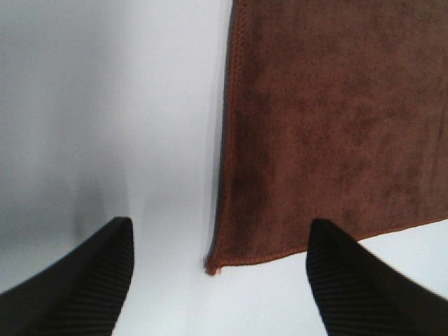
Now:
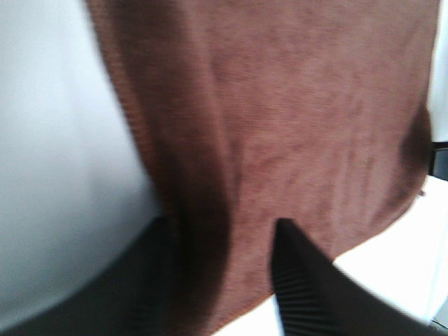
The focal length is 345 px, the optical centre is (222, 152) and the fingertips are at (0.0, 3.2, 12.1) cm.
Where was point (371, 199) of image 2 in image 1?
out of view
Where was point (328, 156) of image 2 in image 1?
[418, 127]
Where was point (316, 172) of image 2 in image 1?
[407, 139]
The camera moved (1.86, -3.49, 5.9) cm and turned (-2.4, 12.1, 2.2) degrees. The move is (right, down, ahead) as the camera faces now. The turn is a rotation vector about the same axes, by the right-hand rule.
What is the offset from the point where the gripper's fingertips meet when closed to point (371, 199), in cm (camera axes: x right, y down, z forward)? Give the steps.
Match in image 1: out of view, so can't triangulate
Depth ≈ 26.9 cm
Right of the camera = (x - centre x) × depth / focal length = (371 - 222) × 26.9 / 345 = 11.6 cm
Down from the camera = (y - centre y) × depth / focal length = (199 - 152) × 26.9 / 345 = 3.7 cm
Offset = (right, down, depth) - fingertips = (11.6, 3.7, 26.9) - (0.0, 3.2, 12.1) = (11.6, 0.5, 14.8) cm
Between the fingers? no
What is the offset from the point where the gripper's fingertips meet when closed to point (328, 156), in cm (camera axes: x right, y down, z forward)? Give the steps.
Match in image 1: (418, 127)
Lens distortion: small
With the camera's turn undone = (418, 127) rotated by (2.4, -12.1, -2.2) degrees = (330, 110)
Disparity in y = 110 - 156 = -46 px
Pixels from centre = 110 - 152 = -42 px
Depth = (focal length × move down - pixels from centre × move ahead) / disparity = (345 × (-3.49) - (-42) × 5.9) / (-46) = (-1204.05 - (-247.8)) / (-46) = -956.25 / (-46) = 20.8 cm
Right of the camera = (x - centre x) × depth / focal length = (328 - 222) × 20.8 / 345 = 6.4 cm
Down from the camera = (y - centre y) × depth / focal length = (156 - 152) × 20.8 / 345 = 0.2 cm
Offset = (right, down, depth) - fingertips = (6.4, 0.2, 20.8) - (0.0, 3.2, 12.1) = (6.4, -3.0, 8.7) cm
Between the fingers? no
